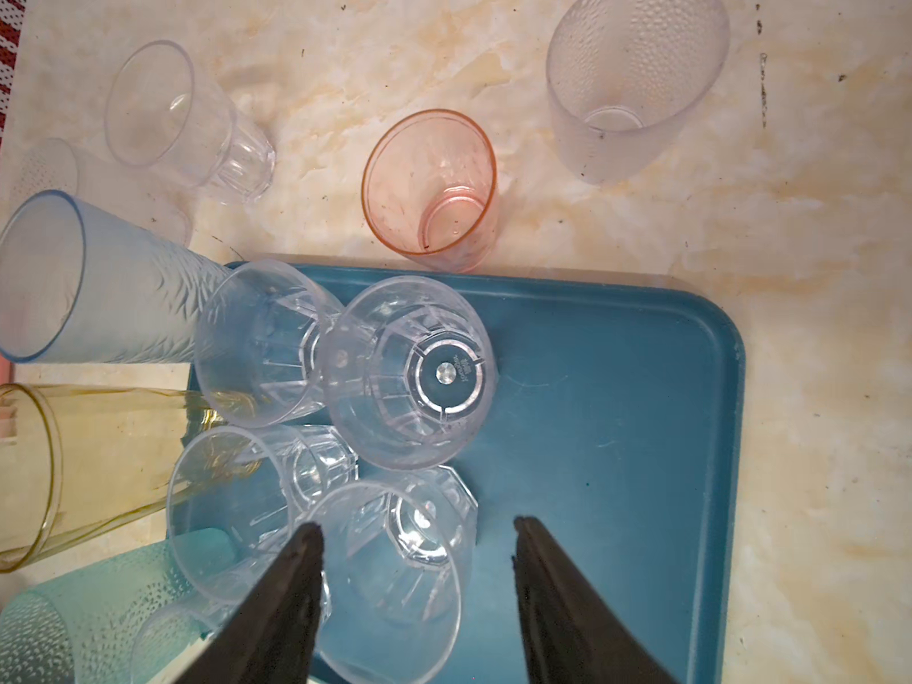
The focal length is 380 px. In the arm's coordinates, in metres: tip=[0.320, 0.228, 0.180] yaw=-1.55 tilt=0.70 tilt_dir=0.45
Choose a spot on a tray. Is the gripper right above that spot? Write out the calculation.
Tray: pixel (602, 450)
Where the gripper would land: (500, 464)
Error right in the image ~ 0.060 m
Error up in the image ~ 0.011 m
Image right, in the arm's axes = (cos(yaw), sin(yaw)) = (cos(-1.55), sin(-1.55)) = (0.021, -1.000)
Image up, in the arm's axes = (-sin(yaw), cos(yaw)) = (1.000, 0.021)
Move = error right * image right + error up * image up = 0.060 * (0.021, -1.000) + 0.011 * (1.000, 0.021) = (0.012, -0.060) m
Goal = tip + move = (0.320, 0.228) + (0.012, -0.060) = (0.332, 0.168) m
Distance to move = sqrt(0.012**2 + (-0.060)**2) = 0.061 m
Lined up (within 0.02 m)? 0.061 >= 0.02, so no
